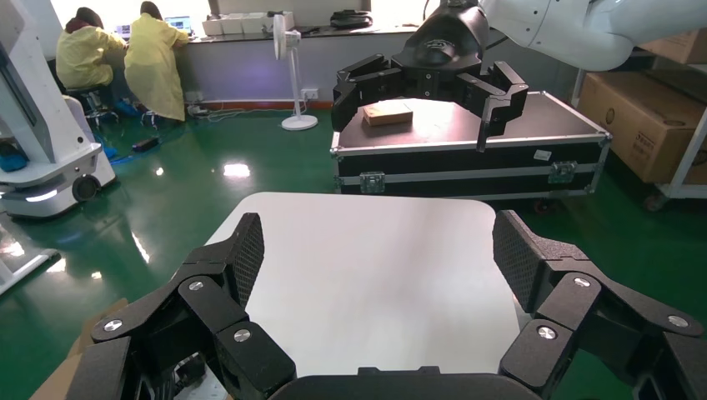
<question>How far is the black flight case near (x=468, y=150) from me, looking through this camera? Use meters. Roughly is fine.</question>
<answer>I'd estimate 1.65 meters.</answer>
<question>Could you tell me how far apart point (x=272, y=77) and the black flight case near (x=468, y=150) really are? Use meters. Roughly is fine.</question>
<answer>About 2.53 meters, straight-line.</answer>
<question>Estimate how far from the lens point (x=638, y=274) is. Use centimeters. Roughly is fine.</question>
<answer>It's roughly 159 centimeters from the lens.</answer>
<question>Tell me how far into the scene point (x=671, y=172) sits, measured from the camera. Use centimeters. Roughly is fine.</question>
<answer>Roughly 177 centimeters from the viewpoint.</answer>
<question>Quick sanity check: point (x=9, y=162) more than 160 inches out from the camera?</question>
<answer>no</answer>
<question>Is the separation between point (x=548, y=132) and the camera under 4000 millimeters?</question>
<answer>yes</answer>
